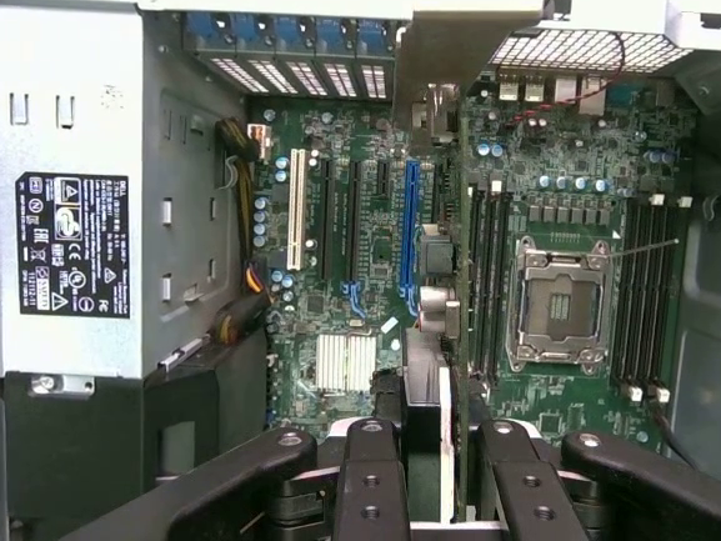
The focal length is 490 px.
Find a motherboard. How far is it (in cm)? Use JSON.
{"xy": [576, 194], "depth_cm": 36.0}
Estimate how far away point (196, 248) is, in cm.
28.3
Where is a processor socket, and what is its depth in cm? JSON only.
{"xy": [559, 302], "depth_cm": 36.5}
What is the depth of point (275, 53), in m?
0.248
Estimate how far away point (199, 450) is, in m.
0.252
